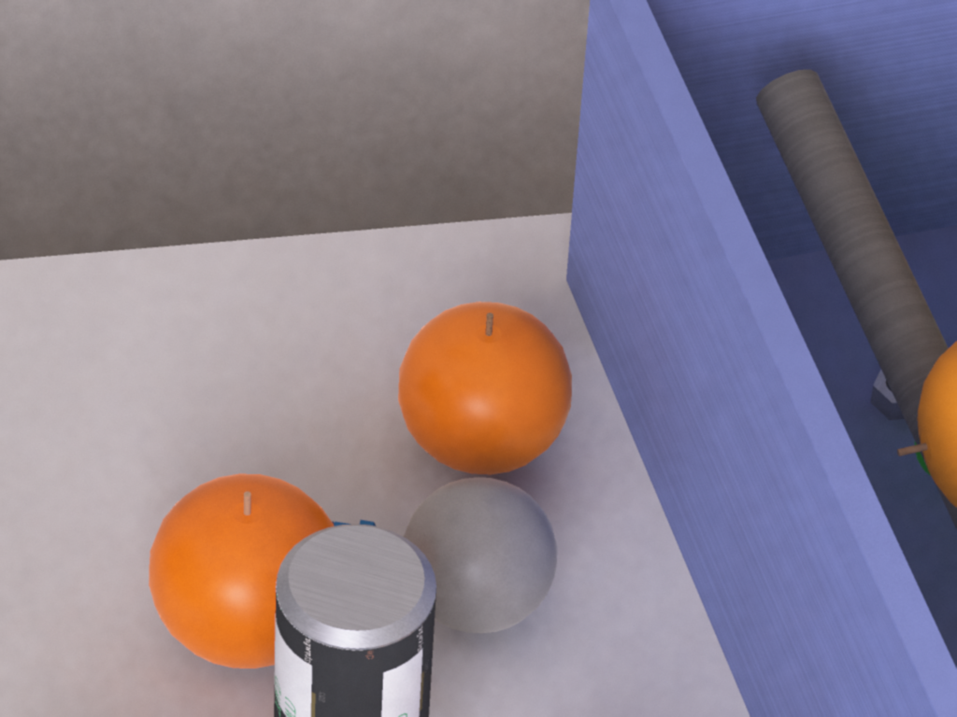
The estimated depth of the point at (x=833, y=121) from the camera is 5 ft.
The camera's distance to the ball at (x=485, y=553) comes out to 5 ft.
The Euclidean distance from the point at (x=882, y=686) to the point at (x=192, y=522) measures 1 ft.
